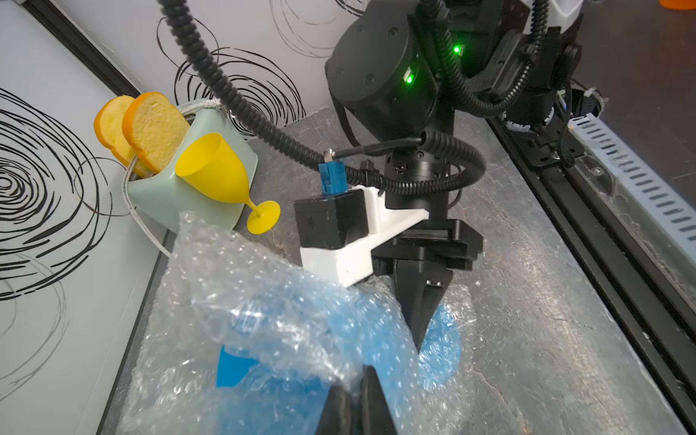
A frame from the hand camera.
The range from the camera to pixel (x=530, y=281) is 31.2 cm.
In this photo, of pixel (x=171, y=114) and pixel (x=100, y=87), the more distant one is pixel (x=100, y=87).
Along the optical axis, pixel (x=607, y=58) lies beyond pixel (x=501, y=45) by 24.6 cm.
Measured from the camera, pixel (x=64, y=33) is 51.9 cm away.
The distance from the camera to pixel (x=406, y=43) is 13.6 cm.
The distance separating pixel (x=406, y=43) and pixel (x=607, y=58) is roughly 52.1 cm.
